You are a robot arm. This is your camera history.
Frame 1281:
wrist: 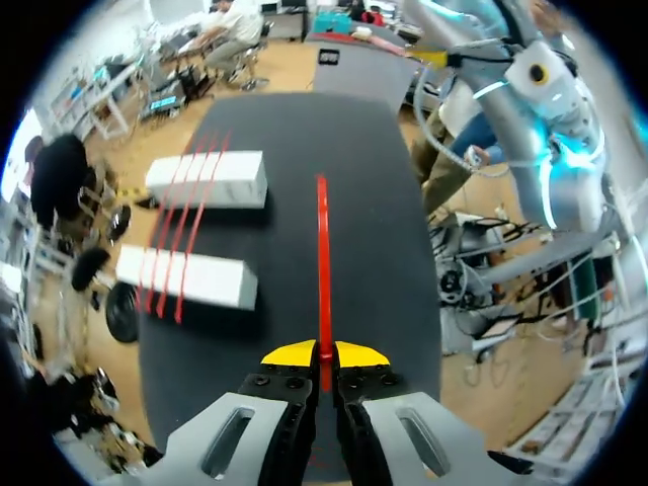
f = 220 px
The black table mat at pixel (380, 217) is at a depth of forty-nine centimetres.
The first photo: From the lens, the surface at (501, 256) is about one hundred twenty-two centimetres away.
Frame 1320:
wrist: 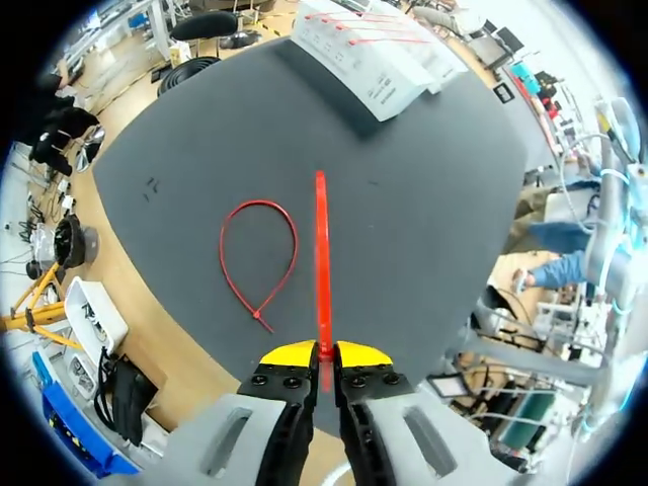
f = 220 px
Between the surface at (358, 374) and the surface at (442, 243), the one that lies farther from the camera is the surface at (442, 243).
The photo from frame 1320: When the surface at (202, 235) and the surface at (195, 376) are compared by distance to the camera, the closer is the surface at (202, 235).
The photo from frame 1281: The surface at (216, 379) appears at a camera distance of thirty-two centimetres.
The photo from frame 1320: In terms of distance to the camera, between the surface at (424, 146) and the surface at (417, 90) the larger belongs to the surface at (424, 146).
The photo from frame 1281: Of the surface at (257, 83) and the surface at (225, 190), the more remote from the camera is the surface at (257, 83).
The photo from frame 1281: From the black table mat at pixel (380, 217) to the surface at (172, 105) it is two hundred sixty-seven centimetres.
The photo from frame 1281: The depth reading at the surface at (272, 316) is thirty-eight centimetres.
